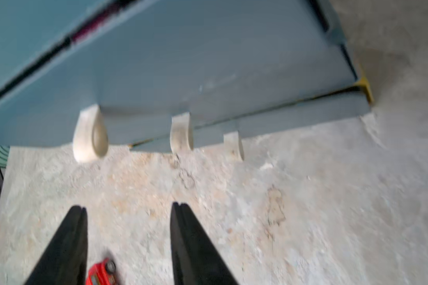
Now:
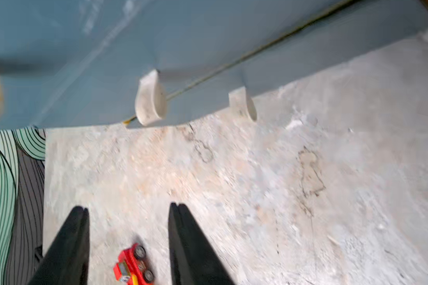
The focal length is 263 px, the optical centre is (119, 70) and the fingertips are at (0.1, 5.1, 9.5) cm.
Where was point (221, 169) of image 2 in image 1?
[201, 196]
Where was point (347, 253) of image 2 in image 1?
[296, 271]
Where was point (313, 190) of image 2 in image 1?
[276, 220]
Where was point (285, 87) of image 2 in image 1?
[263, 136]
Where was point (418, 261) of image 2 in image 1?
[345, 277]
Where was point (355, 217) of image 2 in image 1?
[305, 243]
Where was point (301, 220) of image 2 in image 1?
[264, 244]
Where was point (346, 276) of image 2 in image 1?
out of view
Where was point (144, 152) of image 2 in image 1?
[127, 172]
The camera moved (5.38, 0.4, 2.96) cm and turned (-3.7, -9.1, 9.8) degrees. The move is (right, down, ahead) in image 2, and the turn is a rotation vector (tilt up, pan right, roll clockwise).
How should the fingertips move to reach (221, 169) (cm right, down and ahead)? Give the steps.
Same point in image 1: (201, 196)
Lens distortion: small
Corrected for the turn = (201, 196) rotated by (3.7, 9.1, -9.8) degrees = (267, 164)
Disparity in x = 267 - 221 = 46 px
Pixels from centre = 267 - 119 = 148 px
Depth = (focal length · move right - pixels from centre · move ahead) / disparity = (263 · 5.38 - 148 · 2.96) / 46 = (1414.94 - 438.08) / 46 = 976.86 / 46 = 21.2 cm
Right of the camera ≈ 8.2 cm
Down from the camera ≈ 7.4 cm
From the fingertips = (right, down, depth) - fingertips = (8.2, 7.4, 21.2) - (0.1, 5.1, 9.5) = (8.1, 2.3, 11.7) cm
Between the fingers? no
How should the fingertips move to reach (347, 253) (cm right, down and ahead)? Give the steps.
Same point in image 1: (296, 271)
Lens distortion: small
Corrected for the turn = (296, 271) rotated by (3.7, 9.1, -9.8) degrees = (389, 232)
Disparity in x = 389 - 347 = 42 px
Pixels from centre = 389 - 119 = 270 px
Depth = (focal length · move right - pixels from centre · move ahead) / disparity = (263 · 5.38 - 270 · 2.96) / 42 = (1414.94 - 799.2) / 42 = 615.74 / 42 = 14.7 cm
Right of the camera ≈ 12.8 cm
Down from the camera ≈ 9.6 cm
From the fingertips = (right, down, depth) - fingertips = (12.8, 9.6, 14.7) - (0.1, 5.1, 9.5) = (12.7, 4.5, 5.2) cm
Between the fingers? no
